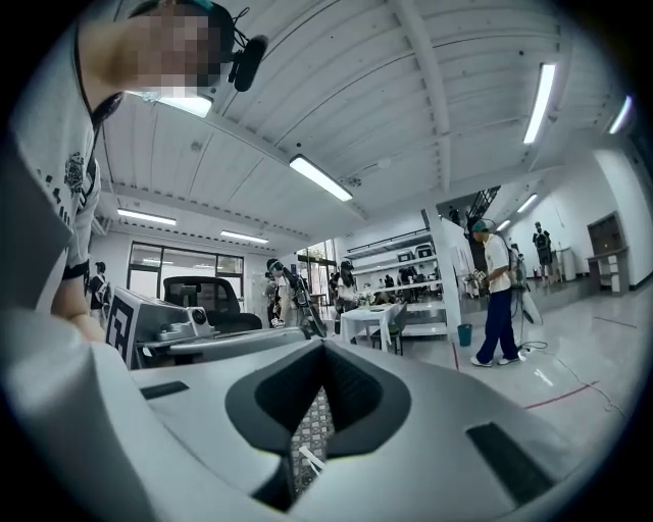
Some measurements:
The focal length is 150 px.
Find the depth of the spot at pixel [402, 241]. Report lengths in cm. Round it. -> 222 cm.
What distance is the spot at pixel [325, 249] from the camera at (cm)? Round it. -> 506 cm.
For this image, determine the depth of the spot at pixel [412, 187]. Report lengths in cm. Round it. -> 225 cm.
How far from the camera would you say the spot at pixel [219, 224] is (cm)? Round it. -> 286 cm.
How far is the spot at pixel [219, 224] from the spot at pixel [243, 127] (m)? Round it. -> 2.33 m.
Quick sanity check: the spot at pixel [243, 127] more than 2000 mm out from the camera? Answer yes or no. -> No.
